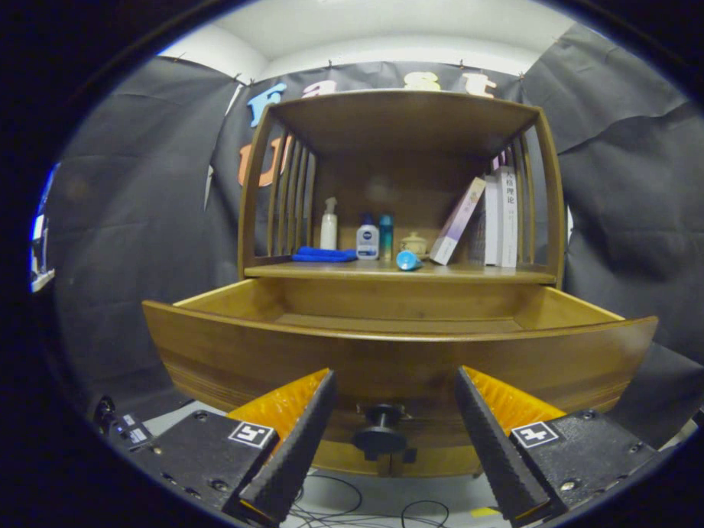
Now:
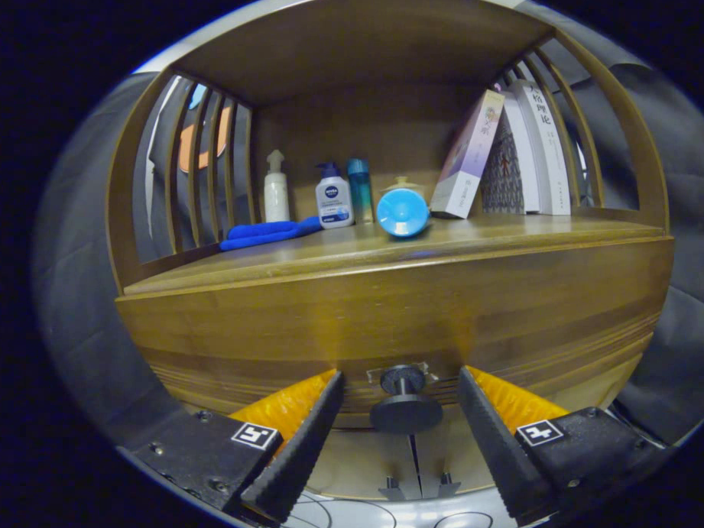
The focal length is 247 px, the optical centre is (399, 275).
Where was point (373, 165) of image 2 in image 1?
[396, 220]
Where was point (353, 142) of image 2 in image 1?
[385, 199]
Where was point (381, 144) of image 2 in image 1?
[404, 204]
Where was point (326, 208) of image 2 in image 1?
[362, 246]
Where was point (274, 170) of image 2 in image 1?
[329, 211]
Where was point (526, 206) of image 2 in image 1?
[486, 261]
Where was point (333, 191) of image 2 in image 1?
[368, 235]
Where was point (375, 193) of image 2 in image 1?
[395, 241]
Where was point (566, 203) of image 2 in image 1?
[513, 260]
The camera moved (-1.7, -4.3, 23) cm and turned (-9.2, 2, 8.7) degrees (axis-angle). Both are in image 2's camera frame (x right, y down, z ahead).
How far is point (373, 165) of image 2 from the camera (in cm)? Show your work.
Same point in image 1: (396, 220)
Lens distortion: too large to triangulate
Estimated depth ≈ 46.0 cm
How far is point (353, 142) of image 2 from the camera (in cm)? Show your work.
Same point in image 1: (385, 199)
Lens distortion: too large to triangulate
Estimated depth ≈ 44.1 cm
